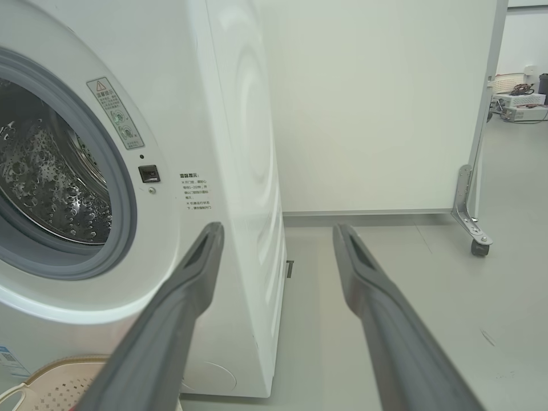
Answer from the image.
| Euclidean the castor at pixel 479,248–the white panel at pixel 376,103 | 535 mm |
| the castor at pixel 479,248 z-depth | 836 mm |
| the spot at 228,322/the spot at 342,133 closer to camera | the spot at 228,322 |
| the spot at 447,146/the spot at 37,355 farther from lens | the spot at 447,146 |
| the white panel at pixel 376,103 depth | 861 mm |
